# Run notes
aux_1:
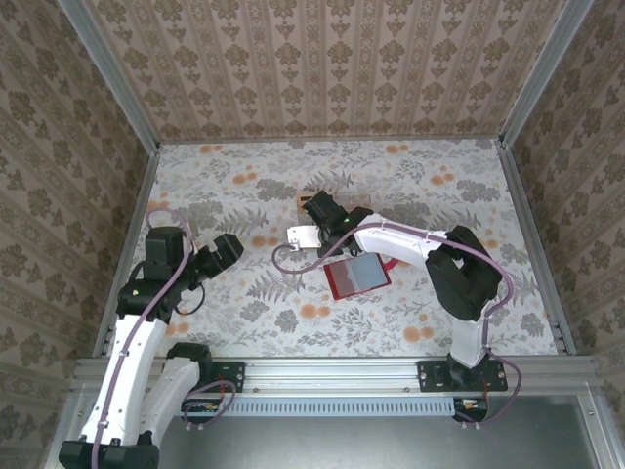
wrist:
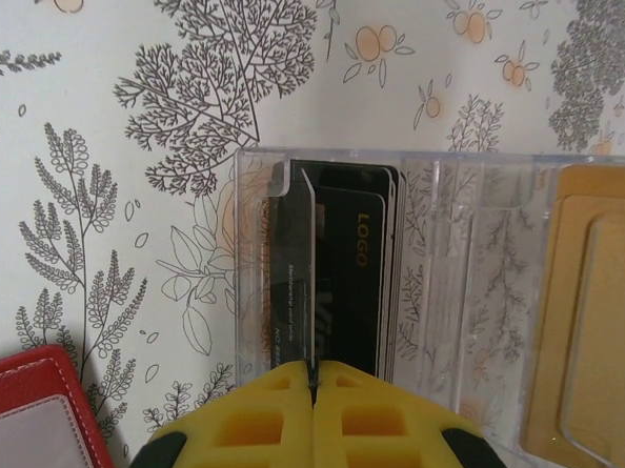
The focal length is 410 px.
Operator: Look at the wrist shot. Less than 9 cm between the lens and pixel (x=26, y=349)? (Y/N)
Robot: N
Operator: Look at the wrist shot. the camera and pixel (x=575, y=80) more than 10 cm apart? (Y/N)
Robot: Y
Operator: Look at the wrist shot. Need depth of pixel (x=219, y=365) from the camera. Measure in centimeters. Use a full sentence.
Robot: From the lens, pixel (x=219, y=365) is about 15.6 cm away.
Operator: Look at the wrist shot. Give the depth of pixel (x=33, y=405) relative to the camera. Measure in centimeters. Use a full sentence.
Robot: The camera is separated from pixel (x=33, y=405) by 11.9 cm.
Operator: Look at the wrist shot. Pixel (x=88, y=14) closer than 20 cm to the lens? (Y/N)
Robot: Y
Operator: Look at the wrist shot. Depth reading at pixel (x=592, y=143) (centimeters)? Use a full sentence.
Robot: The distance from the camera to pixel (x=592, y=143) is 24.5 cm.
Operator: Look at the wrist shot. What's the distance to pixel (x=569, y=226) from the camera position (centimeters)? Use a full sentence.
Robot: Seen from the camera, pixel (x=569, y=226) lies at a depth of 11.9 cm.
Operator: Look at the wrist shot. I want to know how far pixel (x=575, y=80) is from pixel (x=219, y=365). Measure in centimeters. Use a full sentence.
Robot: The real-world distance between pixel (x=575, y=80) and pixel (x=219, y=365) is approximately 23.7 cm.
